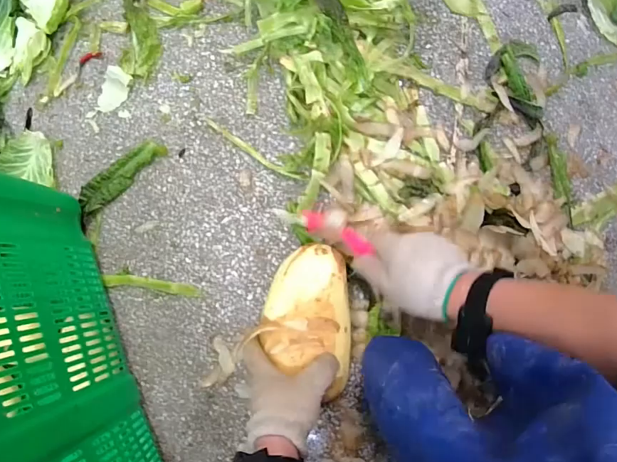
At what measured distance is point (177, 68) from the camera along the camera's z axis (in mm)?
564

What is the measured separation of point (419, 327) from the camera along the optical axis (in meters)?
0.491

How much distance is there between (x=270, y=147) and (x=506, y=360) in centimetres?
37.1

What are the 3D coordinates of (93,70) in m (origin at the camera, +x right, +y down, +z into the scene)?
(-0.320, -0.256, 0.584)

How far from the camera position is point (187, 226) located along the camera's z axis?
551mm

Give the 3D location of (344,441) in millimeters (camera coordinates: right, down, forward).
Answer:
(56, 261, 506)

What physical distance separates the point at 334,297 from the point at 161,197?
27.0 cm

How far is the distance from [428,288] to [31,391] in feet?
1.286

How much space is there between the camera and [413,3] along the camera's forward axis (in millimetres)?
524

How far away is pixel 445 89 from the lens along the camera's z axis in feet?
1.692

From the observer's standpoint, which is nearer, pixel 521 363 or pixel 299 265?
pixel 521 363

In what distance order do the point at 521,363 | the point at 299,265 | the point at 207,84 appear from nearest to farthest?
the point at 521,363 → the point at 299,265 → the point at 207,84

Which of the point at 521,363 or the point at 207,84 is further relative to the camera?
the point at 207,84

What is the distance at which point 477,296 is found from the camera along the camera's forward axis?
370mm

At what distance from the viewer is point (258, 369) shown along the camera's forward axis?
1.449 ft

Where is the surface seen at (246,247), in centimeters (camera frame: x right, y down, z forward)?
(-7.6, 2.1, 53.9)

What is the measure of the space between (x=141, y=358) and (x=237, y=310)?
15.8 centimetres

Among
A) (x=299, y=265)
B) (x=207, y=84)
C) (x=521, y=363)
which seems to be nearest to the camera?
(x=521, y=363)

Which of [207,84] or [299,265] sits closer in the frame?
[299,265]

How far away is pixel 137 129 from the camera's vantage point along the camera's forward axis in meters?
0.568

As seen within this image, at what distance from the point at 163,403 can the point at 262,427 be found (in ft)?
0.740

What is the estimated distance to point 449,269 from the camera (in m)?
0.408

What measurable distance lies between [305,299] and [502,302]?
20.4 centimetres
